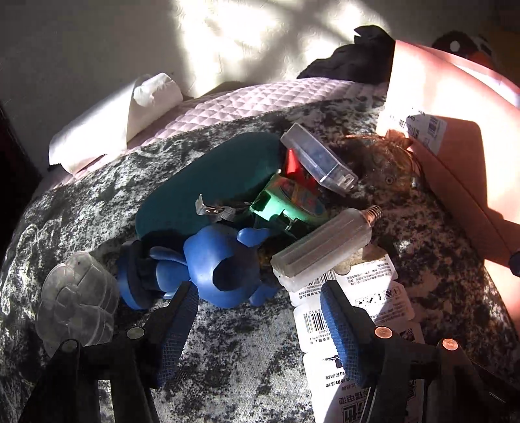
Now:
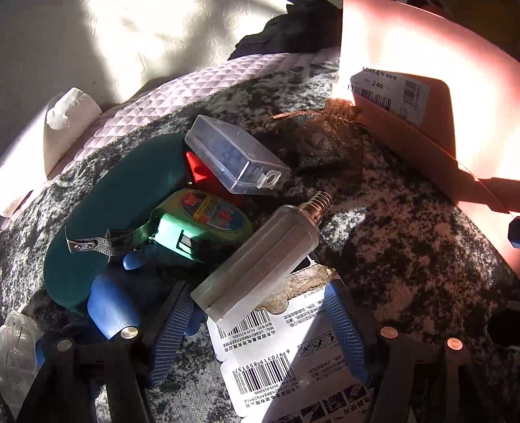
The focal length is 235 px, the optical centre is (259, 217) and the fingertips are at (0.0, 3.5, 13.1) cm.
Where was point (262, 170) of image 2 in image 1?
[342, 173]
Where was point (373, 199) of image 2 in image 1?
[414, 211]
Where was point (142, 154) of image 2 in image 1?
[242, 144]
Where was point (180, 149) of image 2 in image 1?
[276, 146]
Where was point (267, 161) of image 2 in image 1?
[346, 167]
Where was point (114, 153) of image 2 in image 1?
[201, 138]
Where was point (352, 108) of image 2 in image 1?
[406, 139]
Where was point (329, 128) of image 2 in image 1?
[388, 152]
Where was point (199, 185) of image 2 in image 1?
[290, 176]
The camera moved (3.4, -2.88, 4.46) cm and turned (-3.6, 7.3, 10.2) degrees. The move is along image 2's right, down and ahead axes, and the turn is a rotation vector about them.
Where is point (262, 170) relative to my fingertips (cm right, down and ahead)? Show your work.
Same point in image 1: (342, 173)
Lens distortion: too large to triangulate
Estimated depth ~ 14.1 cm
Right of the camera = (x - centre x) * depth / focal length = (262 - 259) * 14.1 / 235 = 0.2 cm
Down from the camera = (y - centre y) * depth / focal length = (170 - 217) * 14.1 / 235 = -2.8 cm
Offset = (right, down, depth) - fingertips = (0.2, -2.8, 14.1) - (0.0, 3.5, 13.1) = (0.2, -6.3, 1.0) cm
Between the fingers? no
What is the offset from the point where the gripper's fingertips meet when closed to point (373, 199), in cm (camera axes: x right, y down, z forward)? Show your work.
Same point in image 1: (414, 211)
Lens distortion: too large to triangulate
Estimated depth ~ 15.7 cm
Right of the camera ~ 8.3 cm
Down from the camera ~ -1.3 cm
Offset = (right, down, depth) - fingertips = (8.3, -1.3, 15.7) - (0.0, 3.5, 13.1) = (8.3, -4.8, 2.6) cm
Between the fingers? no
